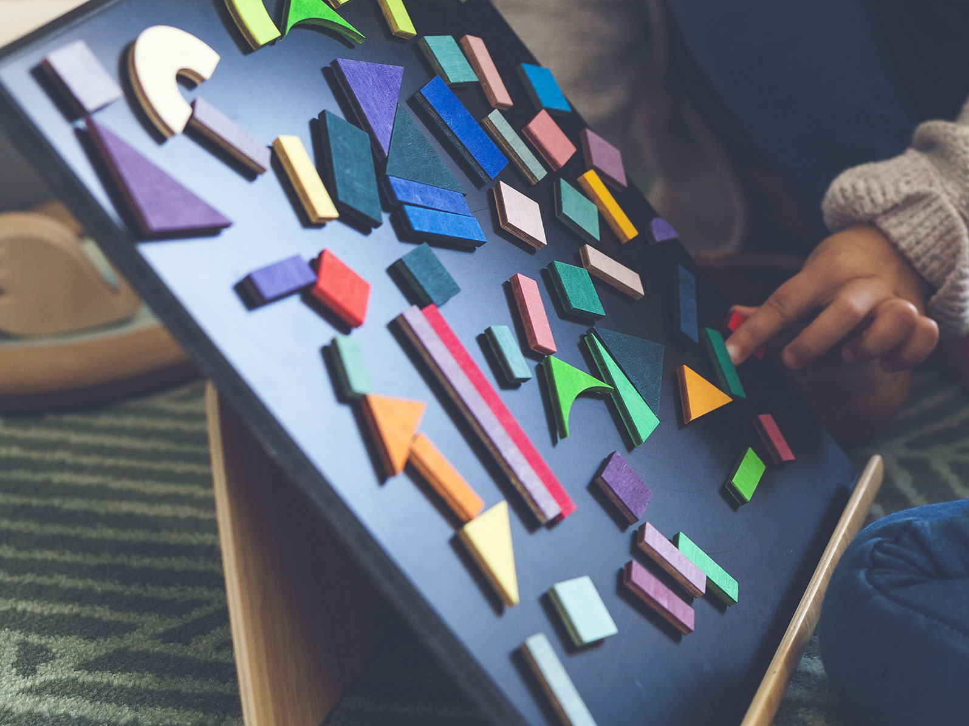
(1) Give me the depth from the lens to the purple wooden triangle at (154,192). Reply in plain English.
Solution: I'd estimate 48.3 centimeters.
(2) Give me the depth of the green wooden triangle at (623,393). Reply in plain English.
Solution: I'd estimate 61.7 centimeters.
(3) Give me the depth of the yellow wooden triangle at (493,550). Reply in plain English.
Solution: I'd estimate 51.8 centimeters.
